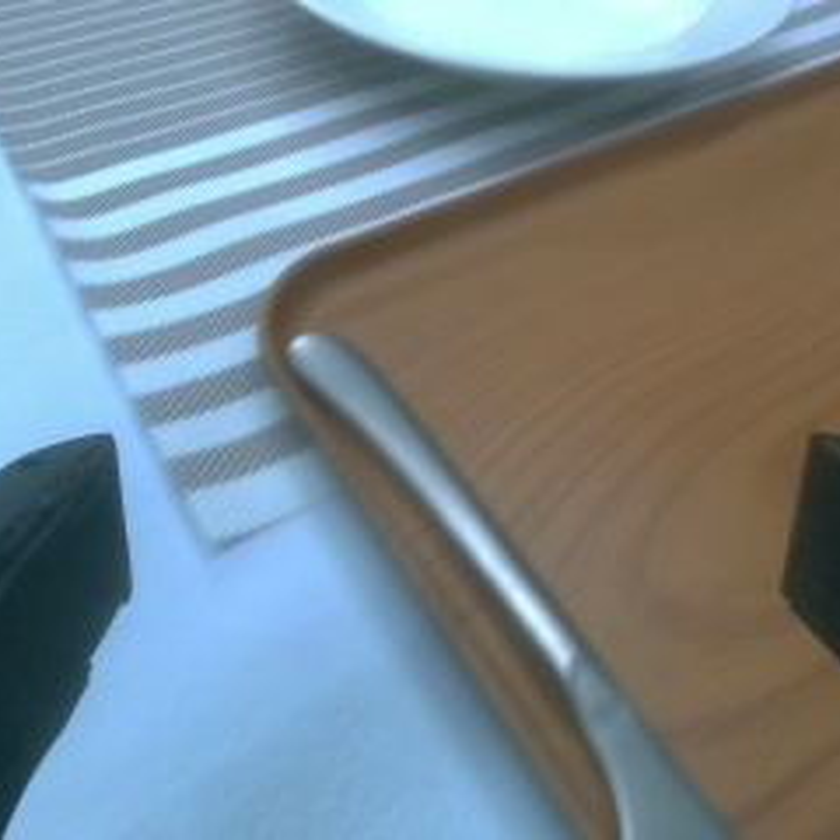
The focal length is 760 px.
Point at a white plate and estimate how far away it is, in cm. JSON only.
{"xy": [544, 40], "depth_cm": 30.4}
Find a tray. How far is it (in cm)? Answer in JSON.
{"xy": [824, 260], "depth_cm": 23.5}
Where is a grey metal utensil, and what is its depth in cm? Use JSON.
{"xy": [330, 365], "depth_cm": 19.9}
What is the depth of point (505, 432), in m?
0.193
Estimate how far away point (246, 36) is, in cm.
30.9
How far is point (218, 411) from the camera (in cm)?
19.6
